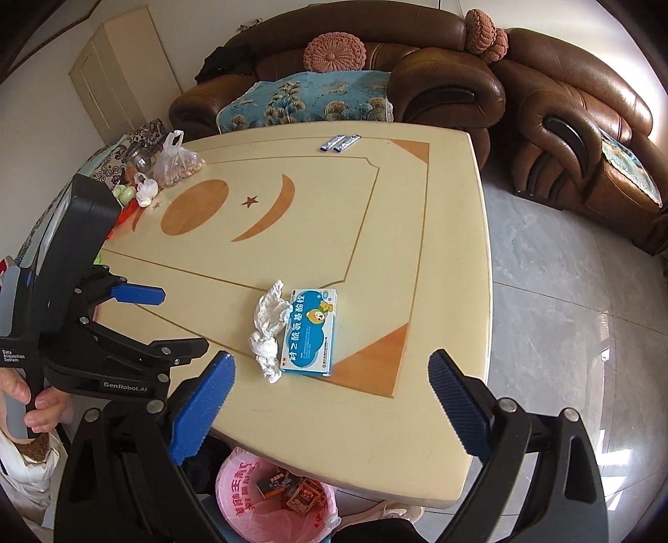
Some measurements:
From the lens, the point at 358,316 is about 33.0 centimeters away.
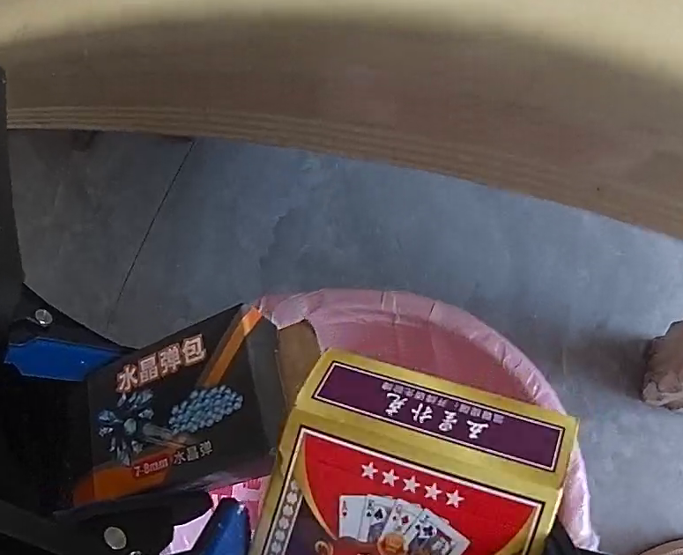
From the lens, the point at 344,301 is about 30.8 centimeters away.
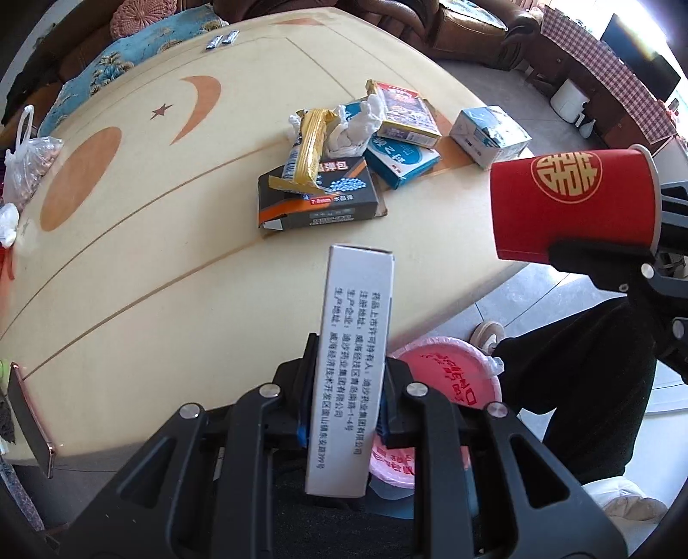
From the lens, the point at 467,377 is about 42.2 centimeters away.
